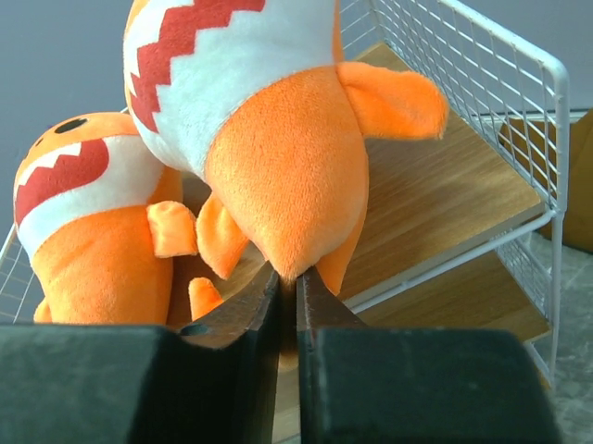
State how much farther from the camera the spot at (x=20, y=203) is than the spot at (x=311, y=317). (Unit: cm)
11.8
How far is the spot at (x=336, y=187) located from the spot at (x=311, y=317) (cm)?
5.4
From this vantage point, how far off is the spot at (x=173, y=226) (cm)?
19.7
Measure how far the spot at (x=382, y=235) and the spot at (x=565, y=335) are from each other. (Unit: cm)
43.1
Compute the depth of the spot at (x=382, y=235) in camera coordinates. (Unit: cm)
18.3
